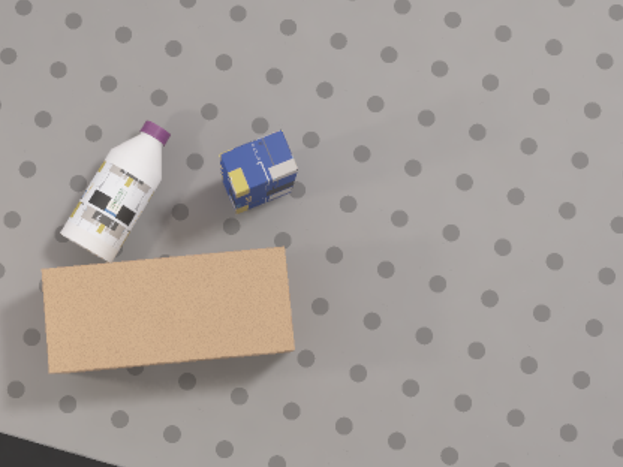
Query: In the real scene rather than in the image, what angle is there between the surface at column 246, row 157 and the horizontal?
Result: 0 degrees
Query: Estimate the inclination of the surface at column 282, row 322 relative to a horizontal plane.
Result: 0 degrees
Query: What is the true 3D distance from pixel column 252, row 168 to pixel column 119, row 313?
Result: 18.7 cm
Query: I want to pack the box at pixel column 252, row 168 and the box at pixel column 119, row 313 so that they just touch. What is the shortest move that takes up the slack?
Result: 4.9 cm
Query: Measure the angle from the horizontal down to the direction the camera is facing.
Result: 82 degrees
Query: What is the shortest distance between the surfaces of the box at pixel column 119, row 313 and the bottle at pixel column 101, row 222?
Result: 0.7 cm
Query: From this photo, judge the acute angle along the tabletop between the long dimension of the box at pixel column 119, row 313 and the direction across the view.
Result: 6 degrees
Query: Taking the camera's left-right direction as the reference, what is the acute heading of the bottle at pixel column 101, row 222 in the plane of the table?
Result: 60 degrees
